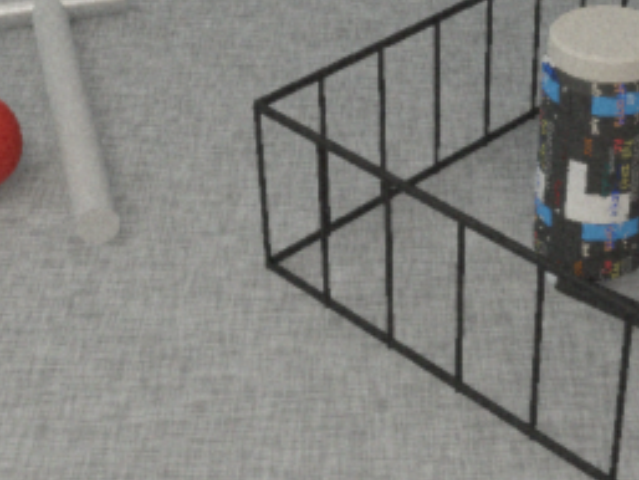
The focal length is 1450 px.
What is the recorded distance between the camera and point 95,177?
855 mm

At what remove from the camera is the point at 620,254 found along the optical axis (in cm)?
77.8

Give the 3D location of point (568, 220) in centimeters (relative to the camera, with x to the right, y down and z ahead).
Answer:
(13.3, -1.1, 77.1)

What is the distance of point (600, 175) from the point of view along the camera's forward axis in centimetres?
74.7

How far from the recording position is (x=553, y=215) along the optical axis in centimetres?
77.7

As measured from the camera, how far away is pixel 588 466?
67.2 centimetres

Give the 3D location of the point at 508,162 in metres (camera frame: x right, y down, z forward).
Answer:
(0.118, -0.048, 0.895)

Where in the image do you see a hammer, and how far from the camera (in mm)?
(65, 85), 943 mm

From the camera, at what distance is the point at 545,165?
30.21 inches

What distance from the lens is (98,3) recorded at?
105.8 centimetres

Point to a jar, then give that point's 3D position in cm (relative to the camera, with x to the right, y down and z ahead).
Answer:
(600,140), at (14.4, -5.1, 73.5)

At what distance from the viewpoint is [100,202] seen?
2.732ft
